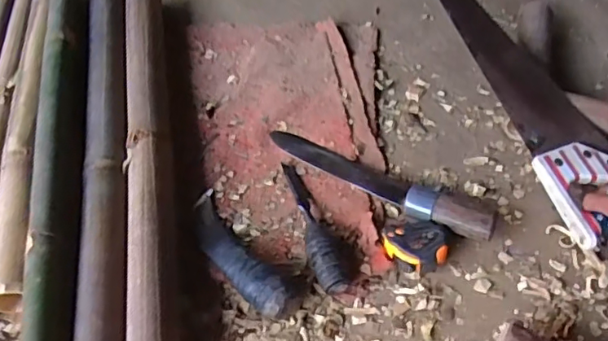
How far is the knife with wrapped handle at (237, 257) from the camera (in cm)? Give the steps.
Endpoints: (194, 205), (291, 310)
True size ≈ 16.5 cm
Size in pixels = √((291 - 194)² + (310 - 205)²) = 143 px
Focal length ≈ 550 px
Depth = focal length × true size / size in pixels = 550 × 16.5 / 143 = 63.5 cm
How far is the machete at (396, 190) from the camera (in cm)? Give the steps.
Endpoints: (274, 143), (496, 221)
True size ≈ 29.9 cm
Size in pixels = √((496 - 274)² + (221 - 143)²) = 235 px
Depth = focal length × true size / size in pixels = 550 × 29.9 / 235 = 70.0 cm
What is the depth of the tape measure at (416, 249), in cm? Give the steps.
Endpoints: (381, 245), (450, 245)
True size ≈ 8.2 cm
Size in pixels = 450 - 381 = 69 px
Depth = focal length × true size / size in pixels = 550 × 8.2 / 69 = 65.4 cm
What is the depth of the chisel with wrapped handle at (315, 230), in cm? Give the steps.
Endpoints: (293, 166), (334, 294)
True size ≈ 16.2 cm
Size in pixels = √((334 - 293)² + (294 - 166)²) = 134 px
Depth = focal length × true size / size in pixels = 550 × 16.2 / 134 = 66.5 cm
